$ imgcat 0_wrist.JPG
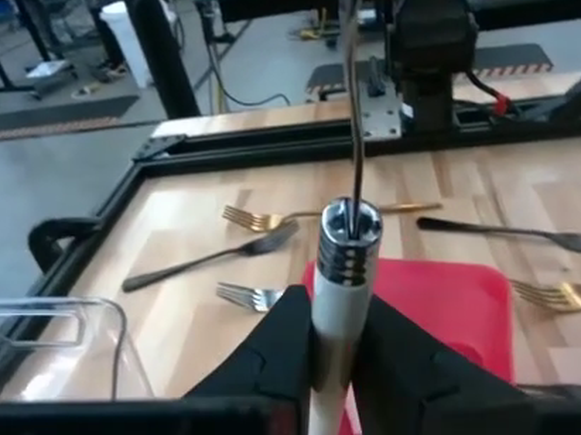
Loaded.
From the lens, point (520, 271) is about 0.36 m away.
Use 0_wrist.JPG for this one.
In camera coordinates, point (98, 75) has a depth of 4.07 m.
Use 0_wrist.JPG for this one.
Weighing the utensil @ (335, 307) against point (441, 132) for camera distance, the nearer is the utensil @ (335, 307).
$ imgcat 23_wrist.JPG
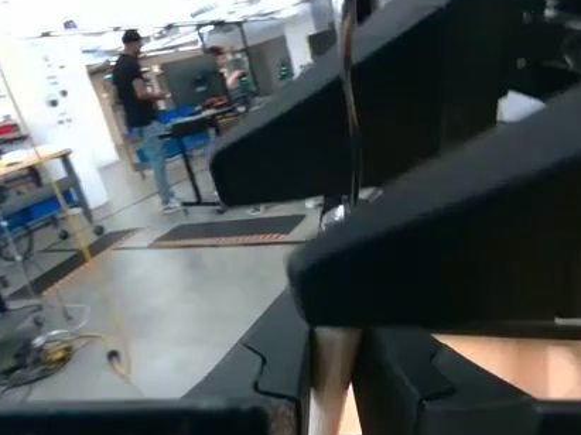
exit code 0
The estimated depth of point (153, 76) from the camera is 4.69 m.
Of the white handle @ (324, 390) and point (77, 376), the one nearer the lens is the white handle @ (324, 390).
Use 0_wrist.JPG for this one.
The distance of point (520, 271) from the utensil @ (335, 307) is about 0.33 m.
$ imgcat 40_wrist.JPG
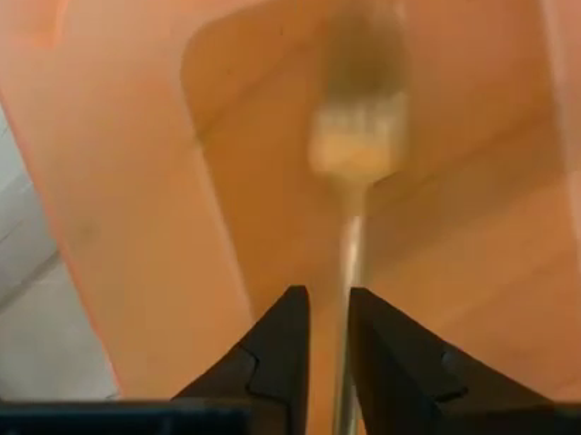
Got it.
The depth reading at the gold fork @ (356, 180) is 0.15 m.
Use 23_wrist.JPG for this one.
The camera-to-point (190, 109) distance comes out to 4.47 m.
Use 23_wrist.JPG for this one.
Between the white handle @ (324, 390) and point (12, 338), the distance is 3.36 m.
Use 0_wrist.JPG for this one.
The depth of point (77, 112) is 3.50 m.
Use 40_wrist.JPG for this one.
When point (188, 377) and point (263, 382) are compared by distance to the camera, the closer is point (263, 382).
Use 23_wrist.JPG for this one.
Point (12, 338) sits 2.85 m from the camera.
